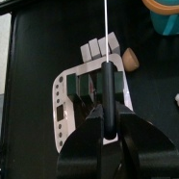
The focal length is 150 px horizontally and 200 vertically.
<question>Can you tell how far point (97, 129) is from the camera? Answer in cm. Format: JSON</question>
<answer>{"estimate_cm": 9.7}</answer>
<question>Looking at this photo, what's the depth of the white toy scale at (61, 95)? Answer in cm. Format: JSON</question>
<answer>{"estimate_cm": 36.7}</answer>
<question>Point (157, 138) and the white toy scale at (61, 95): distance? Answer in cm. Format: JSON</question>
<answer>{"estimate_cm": 30.6}</answer>
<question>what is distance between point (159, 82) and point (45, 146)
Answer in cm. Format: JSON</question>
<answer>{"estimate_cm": 29.3}</answer>
